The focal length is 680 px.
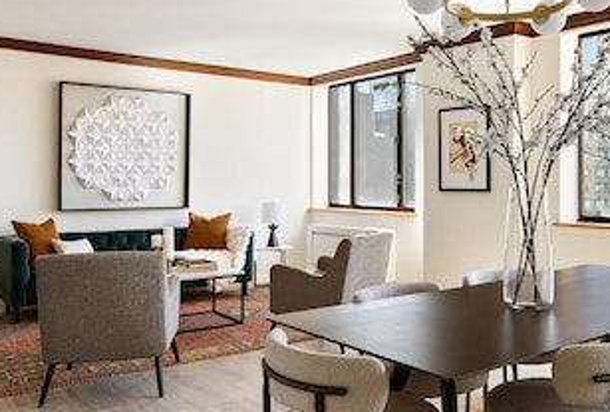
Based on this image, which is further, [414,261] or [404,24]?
[414,261]

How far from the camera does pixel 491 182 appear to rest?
547cm

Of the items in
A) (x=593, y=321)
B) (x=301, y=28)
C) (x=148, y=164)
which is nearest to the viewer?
(x=593, y=321)

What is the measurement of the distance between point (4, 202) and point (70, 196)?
0.54 meters

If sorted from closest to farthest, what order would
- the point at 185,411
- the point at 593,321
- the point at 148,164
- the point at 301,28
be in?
1. the point at 593,321
2. the point at 185,411
3. the point at 301,28
4. the point at 148,164

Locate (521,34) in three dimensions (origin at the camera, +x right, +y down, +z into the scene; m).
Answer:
(1.72, -1.36, 5.19)

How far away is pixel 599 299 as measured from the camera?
8.28 feet

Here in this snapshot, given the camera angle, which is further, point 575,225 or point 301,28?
point 301,28

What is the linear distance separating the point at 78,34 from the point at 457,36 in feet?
14.7

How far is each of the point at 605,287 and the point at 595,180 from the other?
8.26 feet

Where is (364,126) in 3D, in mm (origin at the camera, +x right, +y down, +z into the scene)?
(703, -913, 7760)

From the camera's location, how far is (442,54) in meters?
2.46

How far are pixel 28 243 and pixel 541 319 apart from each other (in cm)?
499

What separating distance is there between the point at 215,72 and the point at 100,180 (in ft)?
5.64

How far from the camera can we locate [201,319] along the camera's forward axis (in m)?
5.91

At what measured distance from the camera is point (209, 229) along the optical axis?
23.2 ft

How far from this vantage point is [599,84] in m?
2.28

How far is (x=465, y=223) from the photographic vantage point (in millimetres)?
5707

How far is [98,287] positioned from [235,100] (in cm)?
440

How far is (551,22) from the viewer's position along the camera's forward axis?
278 centimetres

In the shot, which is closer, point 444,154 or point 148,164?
point 444,154

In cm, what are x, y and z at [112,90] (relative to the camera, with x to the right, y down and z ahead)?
(-186, -114, 701)

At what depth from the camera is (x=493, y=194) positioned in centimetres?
545
